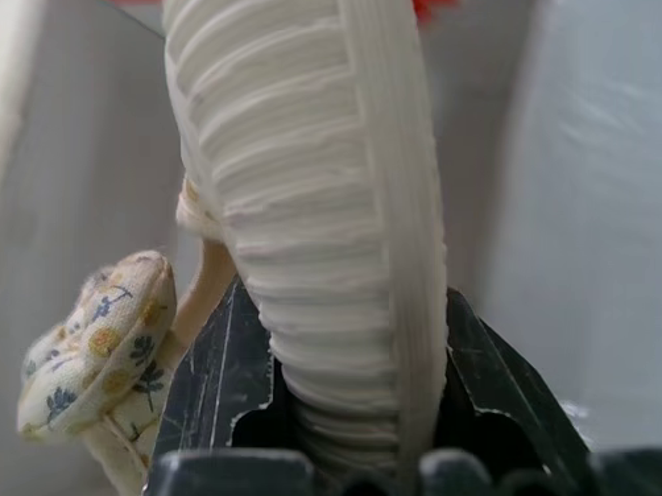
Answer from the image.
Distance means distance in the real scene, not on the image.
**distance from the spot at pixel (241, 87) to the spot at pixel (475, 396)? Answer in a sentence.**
The estimated distance from the spot at pixel (475, 396) to the spot at pixel (241, 87) is 2 inches.

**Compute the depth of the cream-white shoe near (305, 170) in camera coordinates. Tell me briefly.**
The depth of the cream-white shoe near (305, 170) is 2 inches.

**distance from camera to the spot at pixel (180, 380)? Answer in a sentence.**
From the viewpoint of this photo, the spot at pixel (180, 380) is 3 inches away.

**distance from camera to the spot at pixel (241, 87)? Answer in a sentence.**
The z-distance from the camera to the spot at pixel (241, 87) is 2 inches.

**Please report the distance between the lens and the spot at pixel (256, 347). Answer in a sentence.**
Seen from the camera, the spot at pixel (256, 347) lies at a depth of 3 inches.

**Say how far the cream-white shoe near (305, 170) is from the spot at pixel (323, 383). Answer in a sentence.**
The distance from the cream-white shoe near (305, 170) to the spot at pixel (323, 383) is 1 inch.

